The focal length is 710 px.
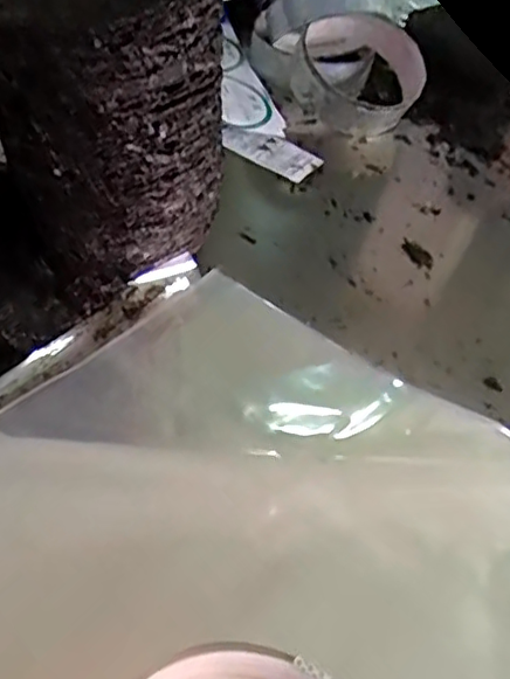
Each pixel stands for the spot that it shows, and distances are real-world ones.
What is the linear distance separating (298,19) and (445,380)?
0.554 meters

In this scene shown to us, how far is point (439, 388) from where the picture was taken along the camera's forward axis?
68.0cm

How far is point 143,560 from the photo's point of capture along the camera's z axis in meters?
0.491

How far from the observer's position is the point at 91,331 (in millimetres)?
619

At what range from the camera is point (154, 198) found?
1.956ft

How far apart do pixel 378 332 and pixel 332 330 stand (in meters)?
0.048

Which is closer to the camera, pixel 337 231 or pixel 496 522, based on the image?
pixel 496 522

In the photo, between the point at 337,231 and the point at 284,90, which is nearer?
the point at 337,231

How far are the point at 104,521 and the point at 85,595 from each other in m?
0.049

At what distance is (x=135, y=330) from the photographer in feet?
2.035

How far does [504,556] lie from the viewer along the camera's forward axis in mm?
541

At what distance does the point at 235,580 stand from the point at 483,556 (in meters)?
0.181

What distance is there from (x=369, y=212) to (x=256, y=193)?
134mm

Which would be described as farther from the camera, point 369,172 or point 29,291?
point 369,172

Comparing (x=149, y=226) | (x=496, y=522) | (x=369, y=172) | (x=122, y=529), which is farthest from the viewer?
(x=369, y=172)

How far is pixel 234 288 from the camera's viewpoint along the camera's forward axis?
2.280ft

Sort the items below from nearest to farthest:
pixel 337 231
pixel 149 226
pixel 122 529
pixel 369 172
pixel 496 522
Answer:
1. pixel 122 529
2. pixel 496 522
3. pixel 149 226
4. pixel 337 231
5. pixel 369 172

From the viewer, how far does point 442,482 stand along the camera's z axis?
571 millimetres

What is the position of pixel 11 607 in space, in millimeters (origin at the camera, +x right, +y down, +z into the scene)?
(-160, 175, 461)

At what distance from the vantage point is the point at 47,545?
481 millimetres

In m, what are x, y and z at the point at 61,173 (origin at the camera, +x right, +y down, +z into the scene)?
(-0.157, -0.135, 0.557)

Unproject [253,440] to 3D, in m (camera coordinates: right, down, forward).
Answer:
(-0.002, 0.077, 0.557)

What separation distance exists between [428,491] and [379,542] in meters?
0.062
